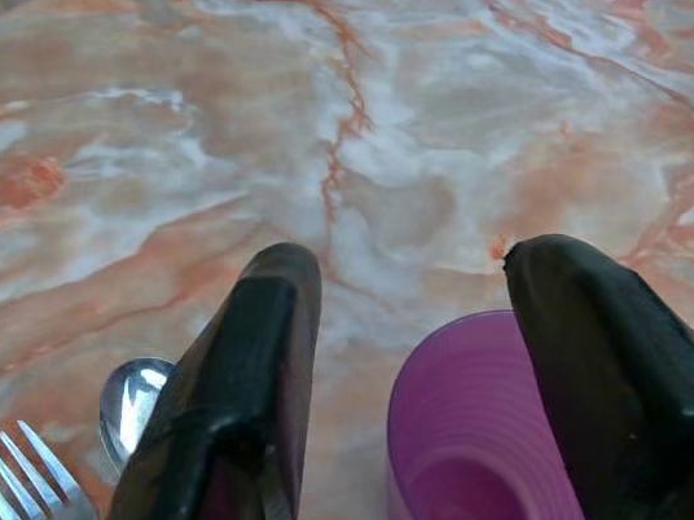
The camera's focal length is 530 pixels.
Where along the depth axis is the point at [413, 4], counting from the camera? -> About 48.1 centimeters.
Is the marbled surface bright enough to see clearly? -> Yes, it is lit well enough for its veins and colours to show clearly.
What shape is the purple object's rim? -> Round
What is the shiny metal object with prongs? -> A fork
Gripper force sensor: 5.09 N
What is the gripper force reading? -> 5.09 N
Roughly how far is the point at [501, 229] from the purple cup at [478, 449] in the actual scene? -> About 13.9 centimeters.
